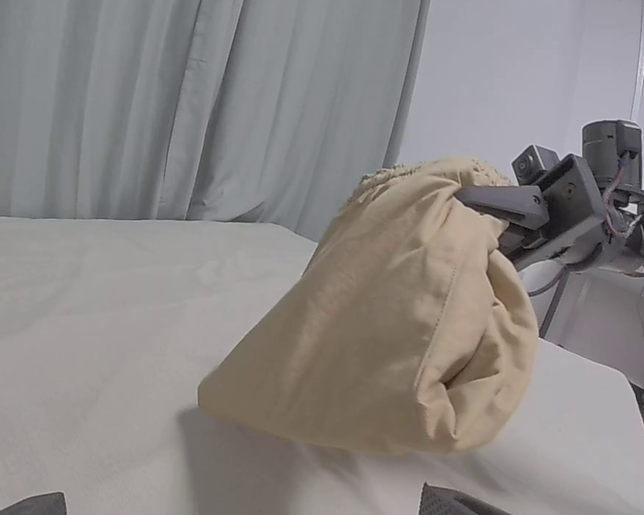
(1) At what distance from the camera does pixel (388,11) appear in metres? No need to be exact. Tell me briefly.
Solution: Approximately 1.8 metres.
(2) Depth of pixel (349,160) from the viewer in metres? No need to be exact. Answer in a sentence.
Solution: I'd say 1.9 metres.
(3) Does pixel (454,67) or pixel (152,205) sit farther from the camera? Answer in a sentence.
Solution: Pixel (454,67) sits farther back.
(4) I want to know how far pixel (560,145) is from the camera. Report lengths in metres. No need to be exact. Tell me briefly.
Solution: 1.9 metres, roughly.
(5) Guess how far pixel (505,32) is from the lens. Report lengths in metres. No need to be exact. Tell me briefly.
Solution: Depth: 1.8 metres.
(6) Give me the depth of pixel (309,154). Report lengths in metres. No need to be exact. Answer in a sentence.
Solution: The depth is 1.7 metres.
